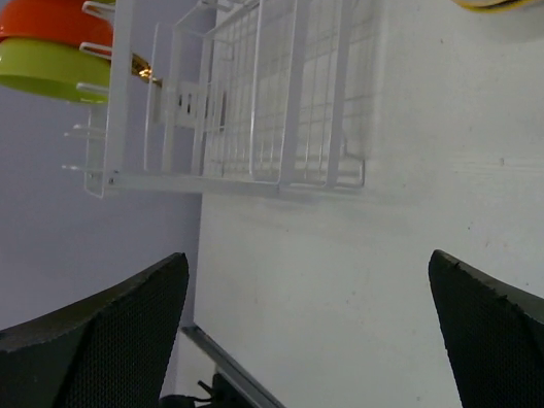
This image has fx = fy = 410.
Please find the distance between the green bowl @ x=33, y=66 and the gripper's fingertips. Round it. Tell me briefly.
Estimated at 0.34 m.

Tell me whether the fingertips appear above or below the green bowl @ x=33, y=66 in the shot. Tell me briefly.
In the shot, the fingertips are below the green bowl @ x=33, y=66.

